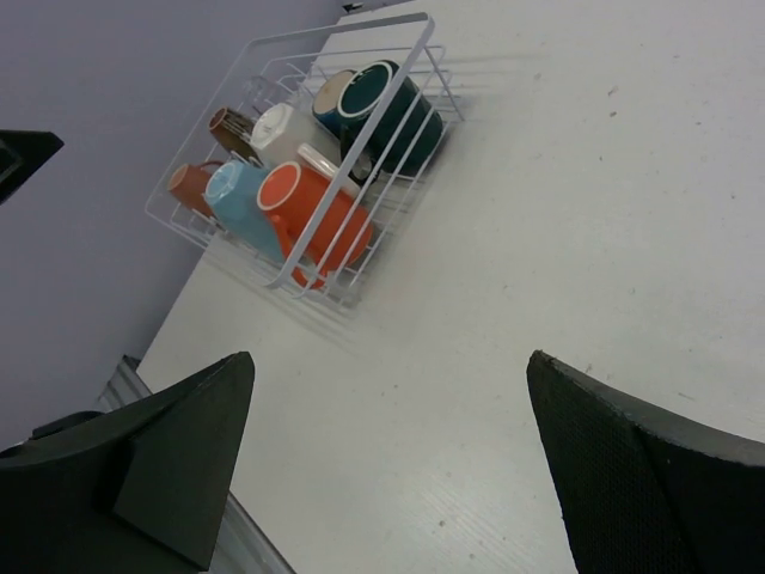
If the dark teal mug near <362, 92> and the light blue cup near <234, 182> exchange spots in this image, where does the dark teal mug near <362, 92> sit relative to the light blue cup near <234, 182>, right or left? left
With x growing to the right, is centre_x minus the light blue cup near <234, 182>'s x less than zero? no
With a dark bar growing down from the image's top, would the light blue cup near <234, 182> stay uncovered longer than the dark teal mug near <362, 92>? yes
